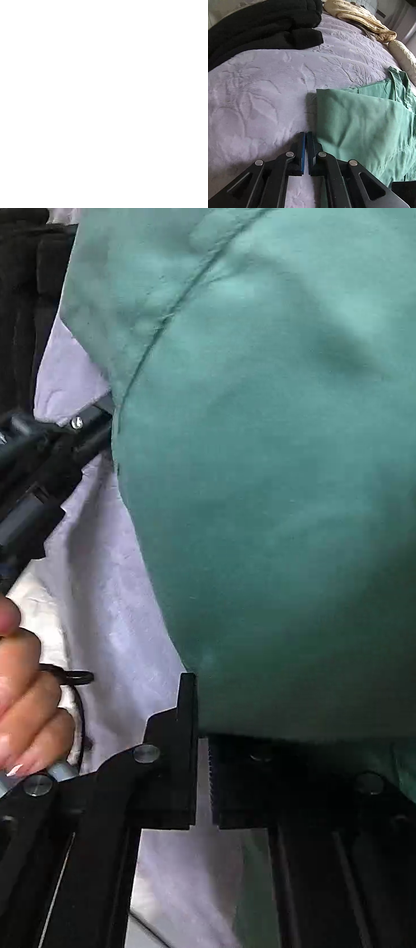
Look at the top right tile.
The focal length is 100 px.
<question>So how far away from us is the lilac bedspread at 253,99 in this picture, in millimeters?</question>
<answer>99</answer>
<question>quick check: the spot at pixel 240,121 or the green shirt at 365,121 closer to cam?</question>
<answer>spot at pixel 240,121</answer>
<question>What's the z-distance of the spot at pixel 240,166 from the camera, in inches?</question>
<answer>2.7</answer>
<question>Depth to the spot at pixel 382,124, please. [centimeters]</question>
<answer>12.5</answer>
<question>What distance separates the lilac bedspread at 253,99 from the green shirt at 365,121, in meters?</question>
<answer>0.143</answer>
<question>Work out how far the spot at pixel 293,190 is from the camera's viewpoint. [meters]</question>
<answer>0.078</answer>
